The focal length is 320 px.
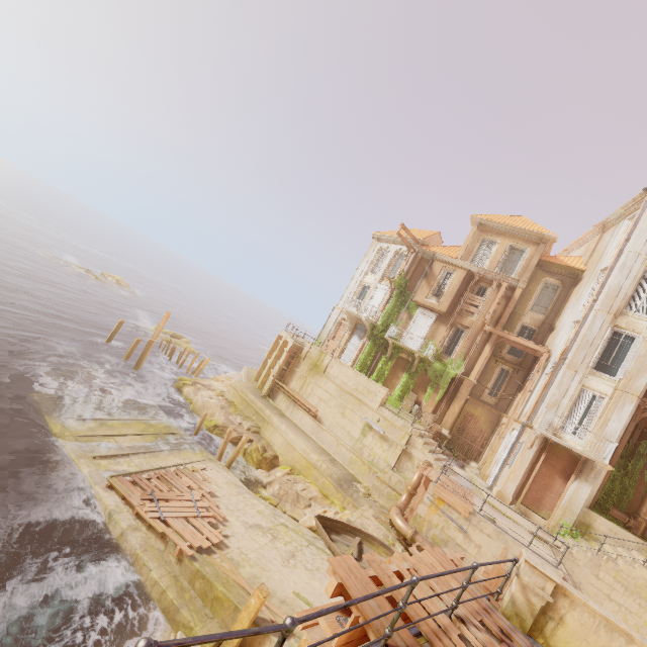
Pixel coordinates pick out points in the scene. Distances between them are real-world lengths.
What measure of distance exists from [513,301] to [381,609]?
24327 mm

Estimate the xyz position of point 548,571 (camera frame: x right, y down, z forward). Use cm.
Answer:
(428, 472, 616)

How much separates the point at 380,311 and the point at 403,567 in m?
23.3

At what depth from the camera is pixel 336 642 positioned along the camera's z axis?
13.7ft

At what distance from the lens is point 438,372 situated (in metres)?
24.9

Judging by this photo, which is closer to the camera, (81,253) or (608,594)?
(608,594)

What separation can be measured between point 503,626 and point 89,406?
20516mm

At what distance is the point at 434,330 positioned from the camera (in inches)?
1039

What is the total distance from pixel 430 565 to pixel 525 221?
88.9 feet

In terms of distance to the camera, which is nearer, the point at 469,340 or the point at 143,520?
the point at 143,520

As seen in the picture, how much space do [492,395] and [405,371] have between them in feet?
22.3

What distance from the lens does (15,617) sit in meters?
8.60

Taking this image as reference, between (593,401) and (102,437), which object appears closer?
(102,437)

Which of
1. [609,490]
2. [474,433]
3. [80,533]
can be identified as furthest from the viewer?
[474,433]

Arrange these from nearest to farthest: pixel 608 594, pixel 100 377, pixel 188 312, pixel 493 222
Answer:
pixel 608 594, pixel 100 377, pixel 493 222, pixel 188 312

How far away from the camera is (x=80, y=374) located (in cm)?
2172

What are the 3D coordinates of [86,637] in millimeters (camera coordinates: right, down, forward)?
(-6550, 8672, 8938)

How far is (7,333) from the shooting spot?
2288 centimetres

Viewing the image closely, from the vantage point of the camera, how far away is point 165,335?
38.5 meters

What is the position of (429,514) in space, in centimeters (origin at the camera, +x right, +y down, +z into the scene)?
(481, 868, 1474)

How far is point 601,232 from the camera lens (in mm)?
24203

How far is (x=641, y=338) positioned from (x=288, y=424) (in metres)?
21.5

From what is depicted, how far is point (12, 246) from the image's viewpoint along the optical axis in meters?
46.7
